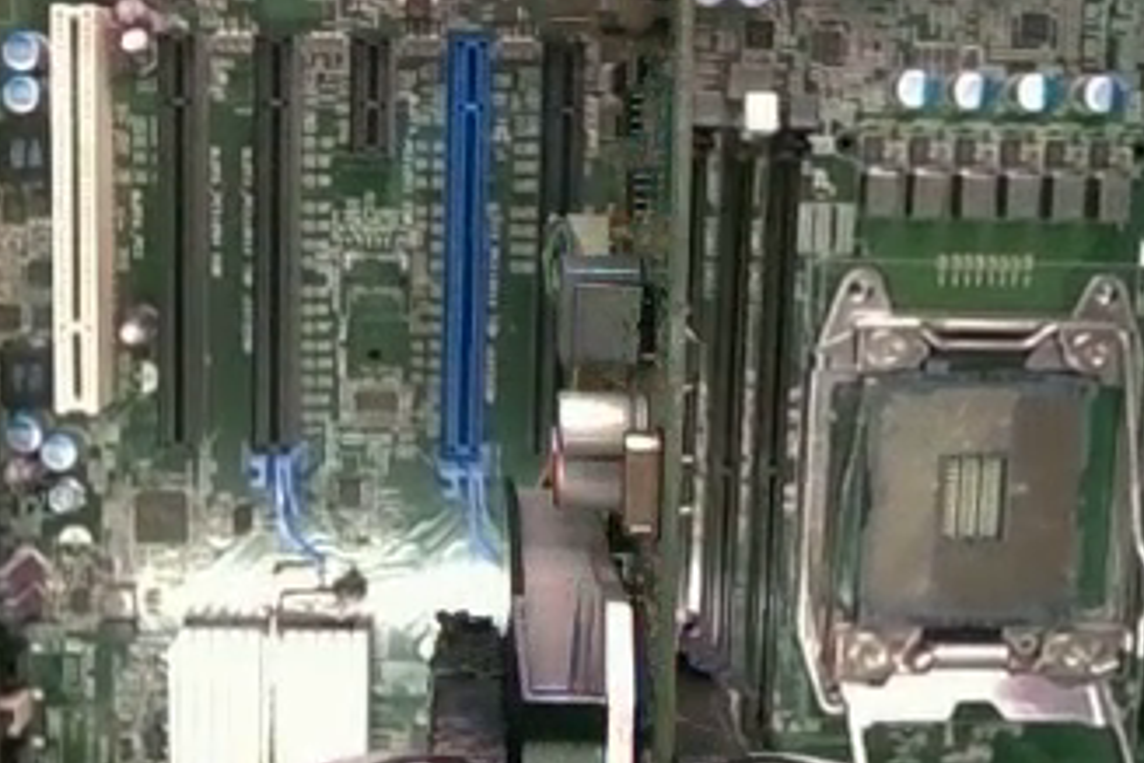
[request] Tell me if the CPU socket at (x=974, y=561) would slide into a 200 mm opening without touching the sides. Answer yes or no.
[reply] yes
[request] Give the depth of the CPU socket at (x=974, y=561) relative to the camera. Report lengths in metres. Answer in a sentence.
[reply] Along the camera's viewing axis, the CPU socket at (x=974, y=561) is 0.311 m out.
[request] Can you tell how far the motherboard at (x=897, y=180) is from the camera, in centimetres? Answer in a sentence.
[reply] In this image, the depth of the motherboard at (x=897, y=180) is roughly 30.1 cm.
